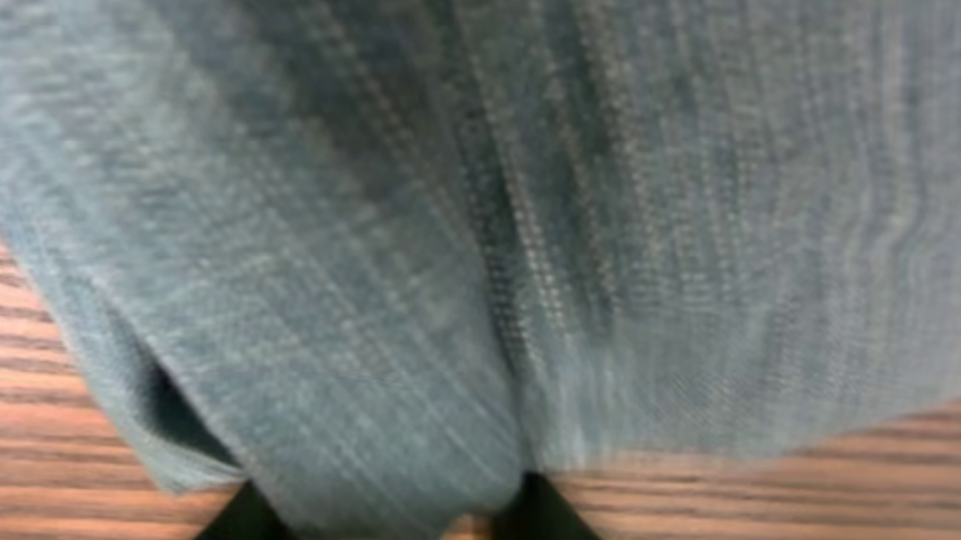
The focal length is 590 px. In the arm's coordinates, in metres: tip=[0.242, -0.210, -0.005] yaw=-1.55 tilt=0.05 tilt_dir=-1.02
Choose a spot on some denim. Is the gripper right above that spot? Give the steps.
Denim: pixel (479, 195)
Spot straight below the gripper: (400, 443)
Gap right in the image: about 0.012 m
Gap up in the image: about 0.041 m
Image right, in the arm's axes = (cos(yaw), sin(yaw)) = (cos(-1.55), sin(-1.55)) = (0.021, -1.000)
Image up, in the arm's axes = (-sin(yaw), cos(yaw)) = (1.000, 0.021)
Move = gap right * image right + gap up * image up = 0.012 * (0.021, -1.000) + 0.041 * (1.000, 0.021) = (0.041, -0.011) m
Target = tip + move = (0.242, -0.210) + (0.041, -0.011) = (0.283, -0.221) m
Length of the move = sqrt(0.041^2 + (-0.011)^2) = 0.042 m
Lined up (within 0.02 m)? 0.042 >= 0.02, so no
